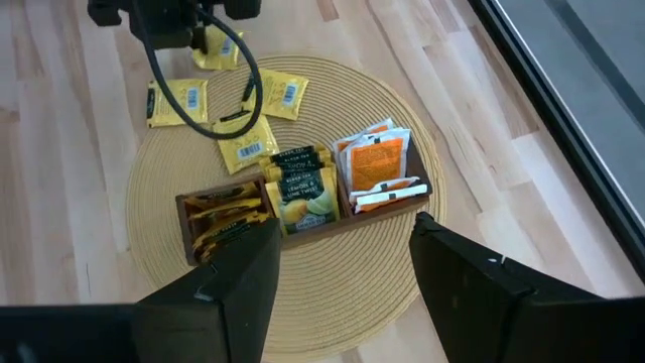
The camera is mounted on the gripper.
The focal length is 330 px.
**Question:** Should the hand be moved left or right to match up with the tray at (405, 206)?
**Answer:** Right.

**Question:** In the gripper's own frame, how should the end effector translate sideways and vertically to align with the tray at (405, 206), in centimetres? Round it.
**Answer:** 7 centimetres right and 8 centimetres down.

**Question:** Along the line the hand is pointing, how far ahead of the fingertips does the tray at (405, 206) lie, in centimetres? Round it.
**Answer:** 19 centimetres.

